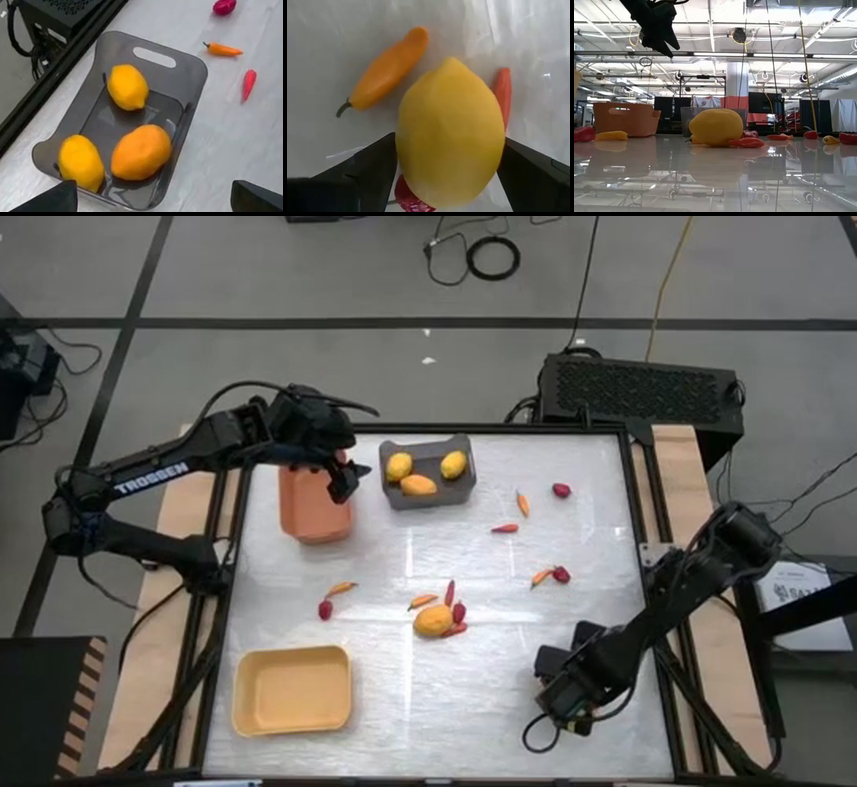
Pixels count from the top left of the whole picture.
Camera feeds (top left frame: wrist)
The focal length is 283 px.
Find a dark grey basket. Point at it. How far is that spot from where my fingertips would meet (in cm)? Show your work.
Where the fingertips would meet: pixel (156, 198), depth: about 11.0 cm
Dark grey basket: pixel (128, 120), depth: about 38.7 cm
Ahead = object depth - fingertip depth = 38.7 - 11.0 = 27.7 cm
Right of the fingertips: about -1.3 cm
Down from the fingertips: about -5.8 cm
Straight-line distance = sqrt(ahead^2 + right^2 + down^2) = sqrt(27.7^2 + (-1.3)^2 + (-5.8)^2) = 28.3 cm
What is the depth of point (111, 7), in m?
0.457
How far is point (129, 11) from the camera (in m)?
0.472
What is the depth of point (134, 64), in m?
0.376
